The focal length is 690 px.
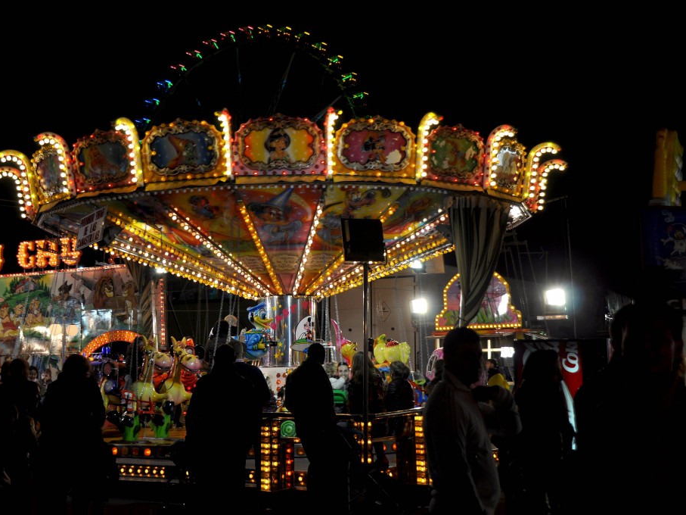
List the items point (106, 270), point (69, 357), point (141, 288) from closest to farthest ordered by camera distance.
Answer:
point (69, 357)
point (141, 288)
point (106, 270)

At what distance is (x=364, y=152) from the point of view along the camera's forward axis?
10164mm

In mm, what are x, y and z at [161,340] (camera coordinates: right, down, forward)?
(-7156, 3265, 26890)

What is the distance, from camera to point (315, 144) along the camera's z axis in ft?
32.9

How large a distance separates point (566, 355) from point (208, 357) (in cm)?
855

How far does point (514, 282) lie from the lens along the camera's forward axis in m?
33.6

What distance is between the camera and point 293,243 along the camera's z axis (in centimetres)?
1384

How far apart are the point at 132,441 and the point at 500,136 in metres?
7.65

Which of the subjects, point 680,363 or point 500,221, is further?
point 500,221

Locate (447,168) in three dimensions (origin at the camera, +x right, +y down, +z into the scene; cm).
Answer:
(163, -139, 1071)

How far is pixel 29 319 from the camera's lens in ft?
105

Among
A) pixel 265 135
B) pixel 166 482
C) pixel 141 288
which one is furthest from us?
pixel 141 288

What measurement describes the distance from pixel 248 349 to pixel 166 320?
52.9 feet

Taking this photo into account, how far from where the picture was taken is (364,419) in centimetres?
770

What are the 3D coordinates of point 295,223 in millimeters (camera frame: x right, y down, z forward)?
(-892, -644, 12814)

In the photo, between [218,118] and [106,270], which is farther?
[106,270]

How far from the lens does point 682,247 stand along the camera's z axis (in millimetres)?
8176

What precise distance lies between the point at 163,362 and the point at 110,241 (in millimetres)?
2809

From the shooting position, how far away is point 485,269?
435 inches

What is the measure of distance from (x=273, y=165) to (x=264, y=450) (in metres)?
4.08

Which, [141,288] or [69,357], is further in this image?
[141,288]

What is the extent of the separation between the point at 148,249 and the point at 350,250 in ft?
28.1

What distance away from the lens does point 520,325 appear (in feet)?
91.7
